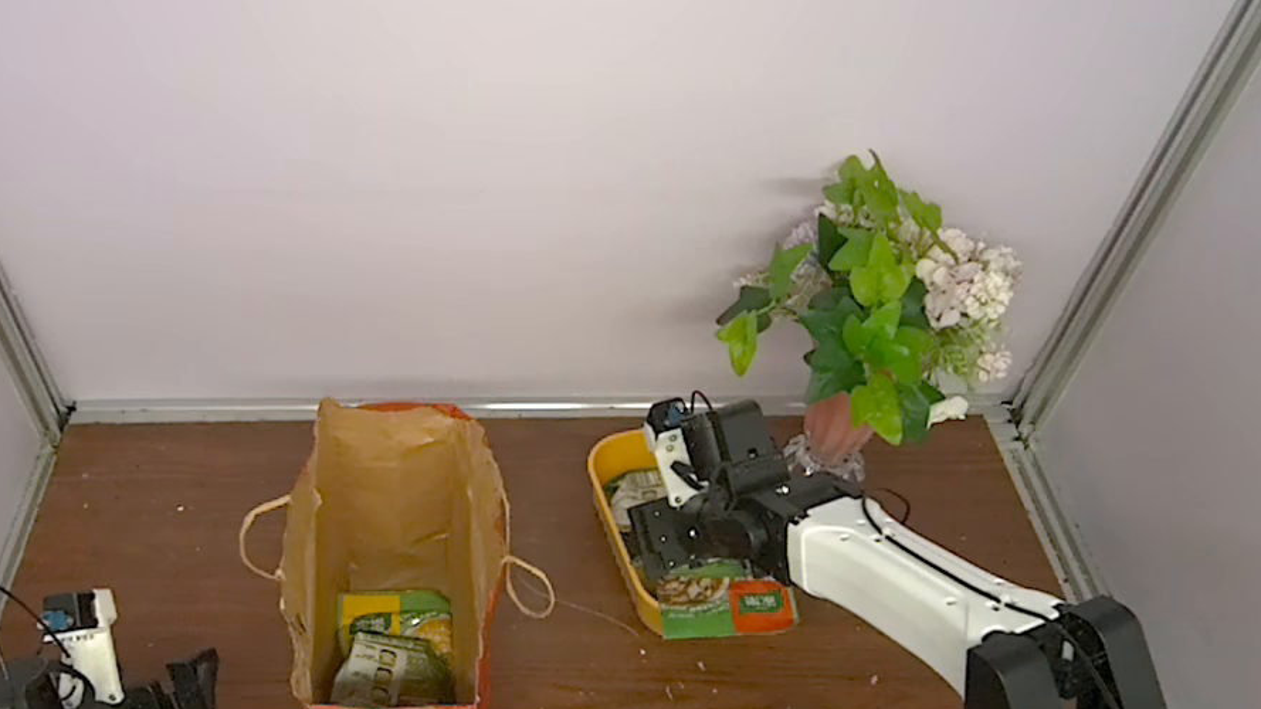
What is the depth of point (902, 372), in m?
0.86
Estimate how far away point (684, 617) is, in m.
0.97
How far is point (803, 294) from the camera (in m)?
1.00
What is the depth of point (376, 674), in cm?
94.1
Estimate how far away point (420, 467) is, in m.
0.94
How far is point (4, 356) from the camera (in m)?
1.17
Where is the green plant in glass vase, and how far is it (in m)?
(877, 285), 0.888 m
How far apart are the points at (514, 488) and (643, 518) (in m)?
0.14
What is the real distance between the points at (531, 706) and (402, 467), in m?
0.26
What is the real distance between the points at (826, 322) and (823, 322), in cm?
0.2
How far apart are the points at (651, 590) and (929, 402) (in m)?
0.30
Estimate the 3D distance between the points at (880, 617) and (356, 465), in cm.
48.8
